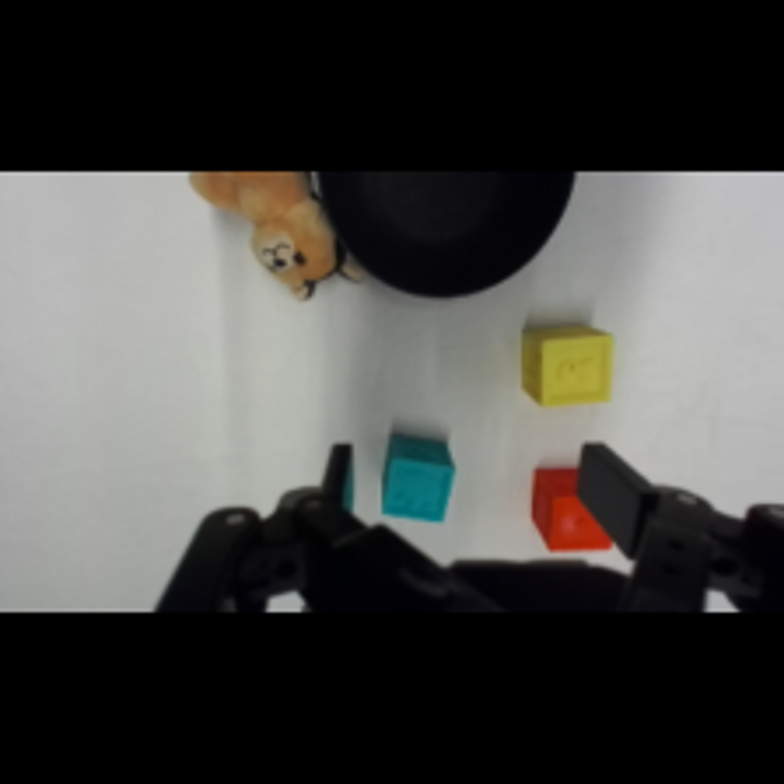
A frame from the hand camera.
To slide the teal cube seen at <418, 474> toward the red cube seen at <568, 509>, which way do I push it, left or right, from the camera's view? right
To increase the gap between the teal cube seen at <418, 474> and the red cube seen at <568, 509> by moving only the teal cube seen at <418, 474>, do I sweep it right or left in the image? left
